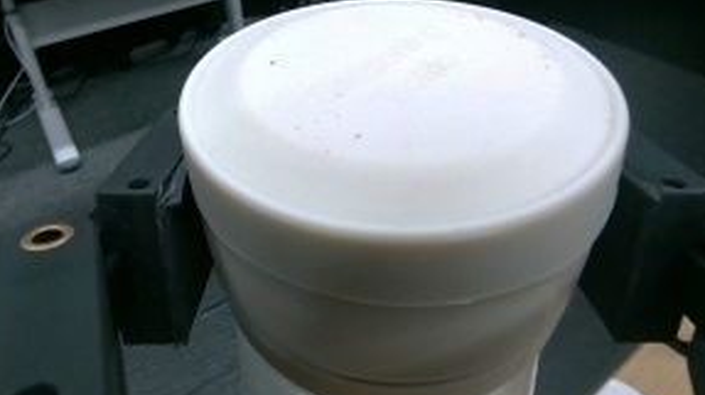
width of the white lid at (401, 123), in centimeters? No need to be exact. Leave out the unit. 6
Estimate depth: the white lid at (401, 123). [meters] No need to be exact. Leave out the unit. 0.07
